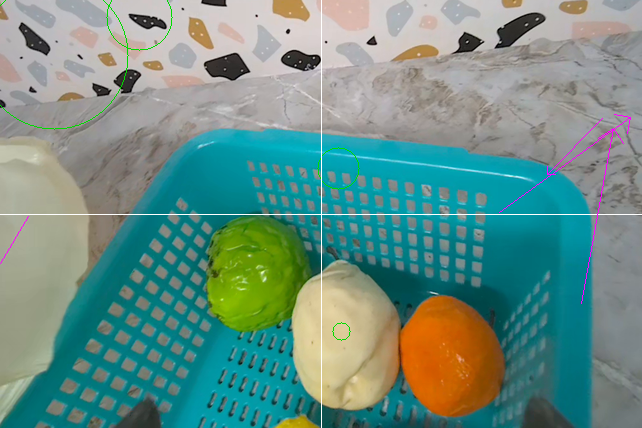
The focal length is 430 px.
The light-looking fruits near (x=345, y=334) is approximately 6.1 centimeters in width.
